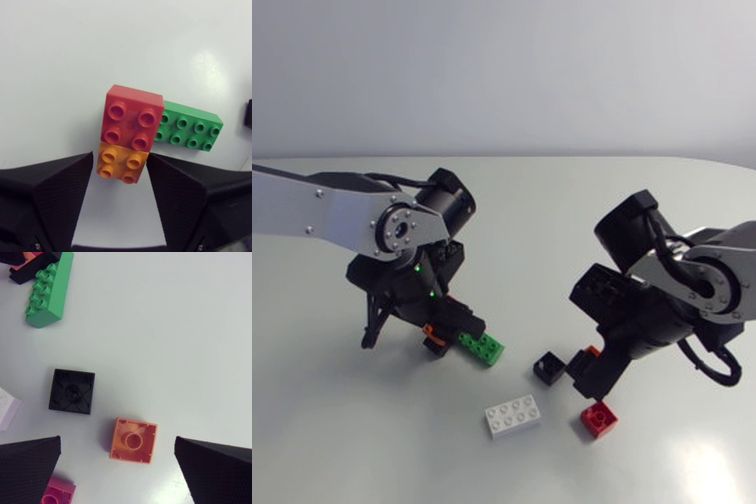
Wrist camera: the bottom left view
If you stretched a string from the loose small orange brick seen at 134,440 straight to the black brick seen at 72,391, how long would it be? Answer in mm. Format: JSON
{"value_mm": 61}
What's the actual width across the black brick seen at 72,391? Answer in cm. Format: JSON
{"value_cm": 3.2}
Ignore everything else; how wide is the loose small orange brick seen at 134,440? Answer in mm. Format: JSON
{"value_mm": 32}
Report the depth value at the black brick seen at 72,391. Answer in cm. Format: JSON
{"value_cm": 14.3}
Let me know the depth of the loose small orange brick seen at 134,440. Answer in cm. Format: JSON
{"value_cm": 14.5}
